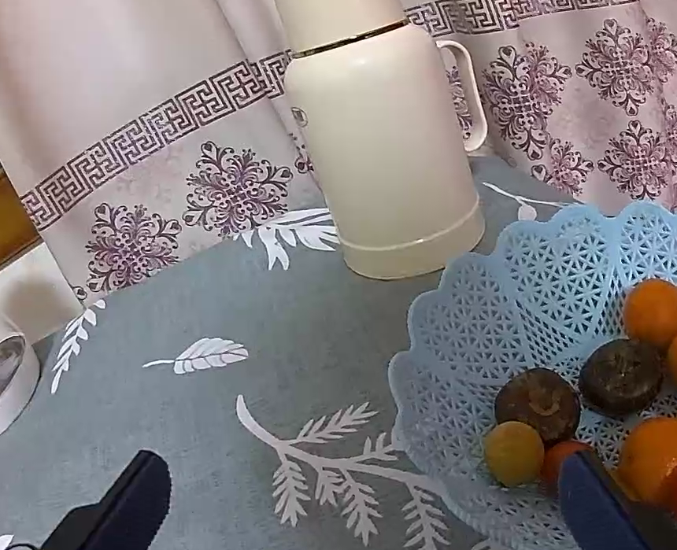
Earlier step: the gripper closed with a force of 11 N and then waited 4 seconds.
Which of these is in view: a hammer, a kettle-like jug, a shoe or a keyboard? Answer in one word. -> Jug
Of the surface at (x=640, y=23) and the surface at (x=136, y=22), which one is farther from the camera? -> surface at (x=640, y=23)
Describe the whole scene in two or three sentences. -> A cream jug with a handle stands on a grey tablecloth printed with pale leaves, in front of a pinkish curtain with purple patterns. To the right is a light-blue lattice basket holding orange and yellow fruit and two dark brown round items. Two dark gripper fingers reach in from the bottom of the view.
Range to the grey leaf-patterned tablecloth seen at (x=239, y=434) in meters? Just the number. -> 0.285
The surface at (x=136, y=22) to the grey leaf-patterned tablecloth seen at (x=239, y=434), how far in meters? Just the number. -> 0.463
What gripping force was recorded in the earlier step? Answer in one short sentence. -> The recorded gripping force was 11 N.
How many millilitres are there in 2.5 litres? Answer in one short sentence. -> There are 2,500 millilitres in 2.5 litres.
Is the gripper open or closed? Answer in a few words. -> It is open.
